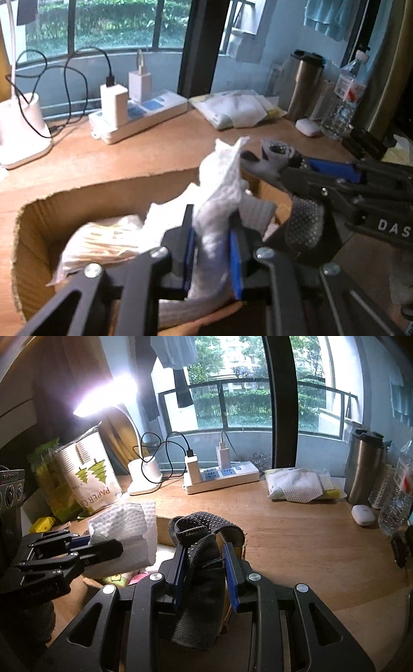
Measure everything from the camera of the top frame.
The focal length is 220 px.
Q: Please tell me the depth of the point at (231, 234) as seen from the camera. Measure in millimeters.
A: 95
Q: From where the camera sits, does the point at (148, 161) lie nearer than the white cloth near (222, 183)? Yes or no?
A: no
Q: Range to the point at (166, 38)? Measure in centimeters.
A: 49.4
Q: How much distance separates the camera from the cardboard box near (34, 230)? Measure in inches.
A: 5.7
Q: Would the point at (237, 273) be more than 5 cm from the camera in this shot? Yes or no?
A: yes
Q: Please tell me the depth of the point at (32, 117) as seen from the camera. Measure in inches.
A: 9.9
